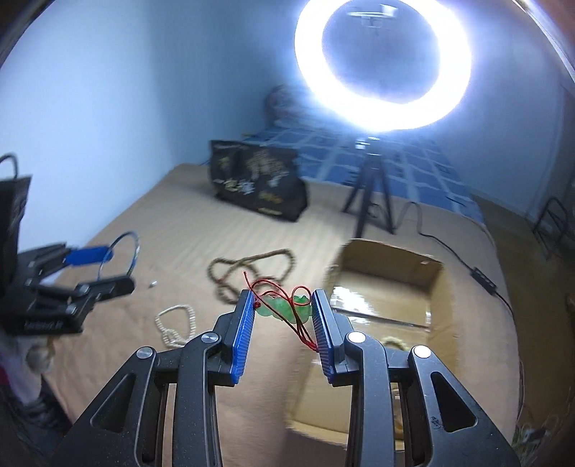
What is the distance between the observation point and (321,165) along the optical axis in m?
0.694

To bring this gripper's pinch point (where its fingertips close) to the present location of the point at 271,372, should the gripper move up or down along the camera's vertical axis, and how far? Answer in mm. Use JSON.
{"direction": "down", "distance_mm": 125}

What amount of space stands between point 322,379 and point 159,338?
0.761 feet

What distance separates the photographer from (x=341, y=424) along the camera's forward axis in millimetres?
173

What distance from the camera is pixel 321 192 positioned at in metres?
0.539

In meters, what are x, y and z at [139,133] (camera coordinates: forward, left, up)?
(0.490, 0.420, 0.306)

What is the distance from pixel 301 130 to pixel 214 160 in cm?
71.1

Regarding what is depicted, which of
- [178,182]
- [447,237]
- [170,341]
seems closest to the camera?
[170,341]

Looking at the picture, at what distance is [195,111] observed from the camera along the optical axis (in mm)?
658

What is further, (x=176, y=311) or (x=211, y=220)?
(x=211, y=220)

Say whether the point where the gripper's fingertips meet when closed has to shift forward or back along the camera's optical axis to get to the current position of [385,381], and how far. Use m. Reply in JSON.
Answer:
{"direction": "back", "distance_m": 0.076}

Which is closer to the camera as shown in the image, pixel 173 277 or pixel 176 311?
pixel 176 311

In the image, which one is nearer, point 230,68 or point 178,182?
point 178,182

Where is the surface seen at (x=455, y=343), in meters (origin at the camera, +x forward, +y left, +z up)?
(0.178, -0.201, -0.122)

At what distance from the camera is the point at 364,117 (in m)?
0.287

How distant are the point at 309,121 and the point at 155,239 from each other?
94.4 cm

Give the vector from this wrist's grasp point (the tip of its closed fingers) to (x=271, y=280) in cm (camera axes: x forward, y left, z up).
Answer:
(21.1, 1.9, -2.8)

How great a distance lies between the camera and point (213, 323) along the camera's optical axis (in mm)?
284

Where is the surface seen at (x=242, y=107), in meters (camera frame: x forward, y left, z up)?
(0.893, 0.190, 0.616)

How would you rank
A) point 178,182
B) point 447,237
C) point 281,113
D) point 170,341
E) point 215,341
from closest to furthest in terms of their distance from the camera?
point 215,341 → point 170,341 → point 447,237 → point 178,182 → point 281,113

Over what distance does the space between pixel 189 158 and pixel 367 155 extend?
0.637m

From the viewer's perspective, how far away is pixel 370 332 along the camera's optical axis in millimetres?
260

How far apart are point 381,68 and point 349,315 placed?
358mm

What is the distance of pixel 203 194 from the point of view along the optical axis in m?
0.553

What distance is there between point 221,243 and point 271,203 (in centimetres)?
13.2

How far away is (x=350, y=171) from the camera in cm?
67.1

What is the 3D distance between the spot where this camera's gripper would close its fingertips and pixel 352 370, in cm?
6.8
